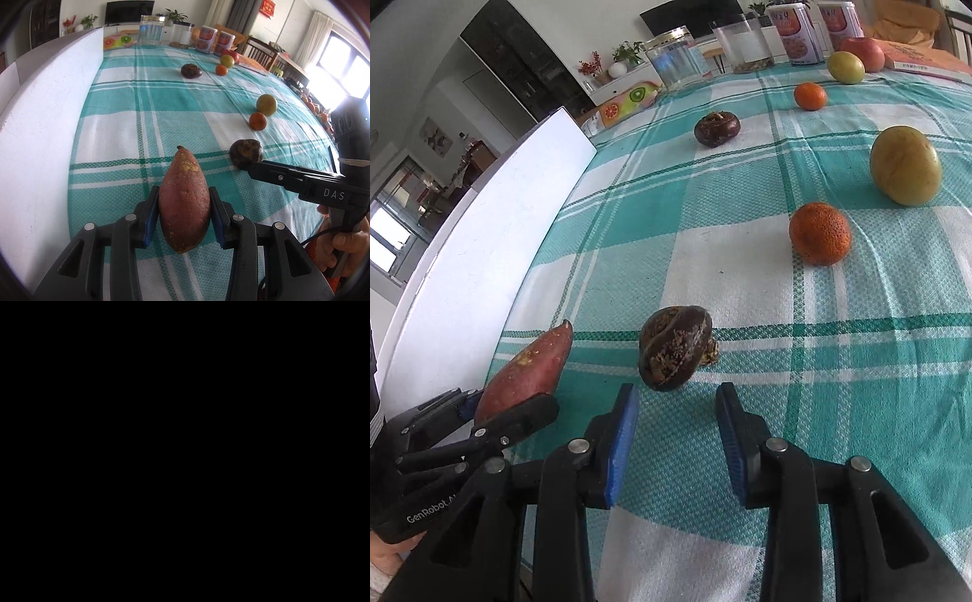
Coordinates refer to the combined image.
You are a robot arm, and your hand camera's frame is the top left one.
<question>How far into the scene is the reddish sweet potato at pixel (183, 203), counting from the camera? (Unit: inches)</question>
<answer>3.4 in</answer>
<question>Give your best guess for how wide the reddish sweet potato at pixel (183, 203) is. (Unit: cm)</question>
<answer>3.7 cm</answer>
